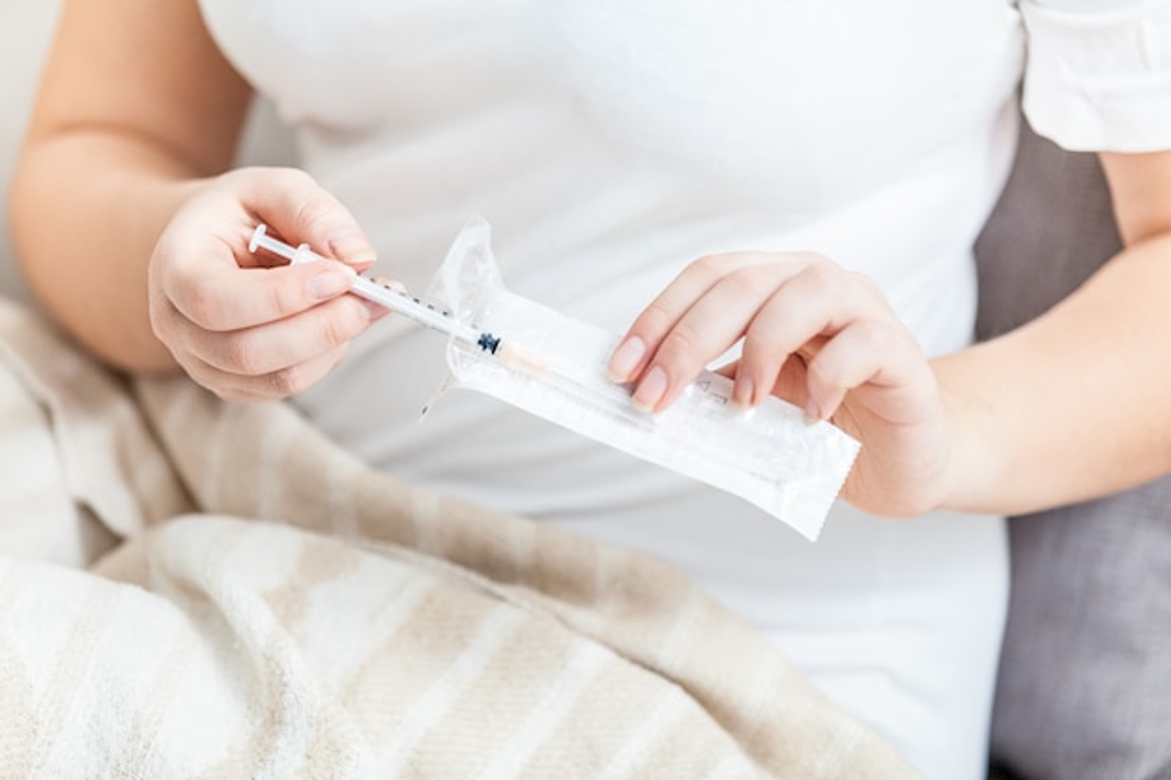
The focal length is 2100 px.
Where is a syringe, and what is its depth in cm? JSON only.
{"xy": [388, 296], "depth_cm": 69.3}
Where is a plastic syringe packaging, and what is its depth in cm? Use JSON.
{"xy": [607, 410], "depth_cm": 69.8}
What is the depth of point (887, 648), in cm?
85.1
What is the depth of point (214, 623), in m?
0.782
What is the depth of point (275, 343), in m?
0.694
